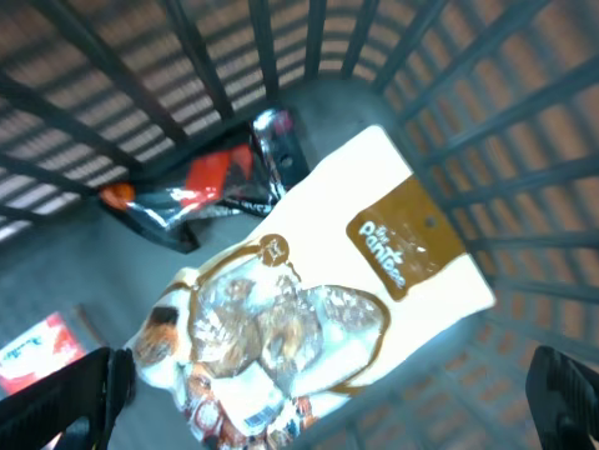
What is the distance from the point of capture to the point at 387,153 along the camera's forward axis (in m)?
0.277

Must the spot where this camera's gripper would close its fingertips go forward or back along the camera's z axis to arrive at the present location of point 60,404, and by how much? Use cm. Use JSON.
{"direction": "back", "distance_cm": 1.8}

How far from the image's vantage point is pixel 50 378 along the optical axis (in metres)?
0.079

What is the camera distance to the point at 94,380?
0.286ft

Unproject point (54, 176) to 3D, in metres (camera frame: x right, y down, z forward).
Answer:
(-0.141, -0.028, 0.241)

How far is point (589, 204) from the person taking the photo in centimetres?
15.2

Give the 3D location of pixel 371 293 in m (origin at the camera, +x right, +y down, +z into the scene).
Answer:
(0.050, 0.047, 0.280)

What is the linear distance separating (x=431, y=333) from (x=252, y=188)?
16.6 cm

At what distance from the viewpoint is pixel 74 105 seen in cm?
19.4

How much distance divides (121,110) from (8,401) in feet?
0.580

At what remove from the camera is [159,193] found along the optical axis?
27.0 cm

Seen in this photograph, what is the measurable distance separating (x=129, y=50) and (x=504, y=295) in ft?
0.850

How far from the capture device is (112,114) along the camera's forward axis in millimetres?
217

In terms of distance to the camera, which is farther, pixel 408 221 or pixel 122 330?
pixel 122 330

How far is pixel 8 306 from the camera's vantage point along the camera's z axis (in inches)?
11.66

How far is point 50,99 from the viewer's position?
0.183 m

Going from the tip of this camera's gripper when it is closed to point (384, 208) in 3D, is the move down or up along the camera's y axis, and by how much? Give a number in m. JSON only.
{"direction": "up", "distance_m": 0.046}

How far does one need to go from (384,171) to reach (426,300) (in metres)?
0.097

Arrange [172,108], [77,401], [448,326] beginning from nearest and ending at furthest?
[77,401]
[172,108]
[448,326]

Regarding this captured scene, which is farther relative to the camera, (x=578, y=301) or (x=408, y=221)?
(x=408, y=221)

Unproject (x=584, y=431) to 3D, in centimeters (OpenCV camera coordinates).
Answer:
(5.4, 3.9, 7.2)

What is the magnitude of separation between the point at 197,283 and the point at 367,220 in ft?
0.393

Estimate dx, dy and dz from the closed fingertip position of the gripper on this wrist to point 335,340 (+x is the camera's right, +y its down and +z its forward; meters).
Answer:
(0.020, 0.047, 0.188)

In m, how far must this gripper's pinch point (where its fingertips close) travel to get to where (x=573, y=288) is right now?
0.163

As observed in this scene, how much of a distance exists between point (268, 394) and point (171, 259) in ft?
0.390

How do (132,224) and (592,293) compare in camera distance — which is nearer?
(592,293)

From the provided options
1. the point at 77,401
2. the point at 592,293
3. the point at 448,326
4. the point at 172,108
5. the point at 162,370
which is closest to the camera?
the point at 77,401
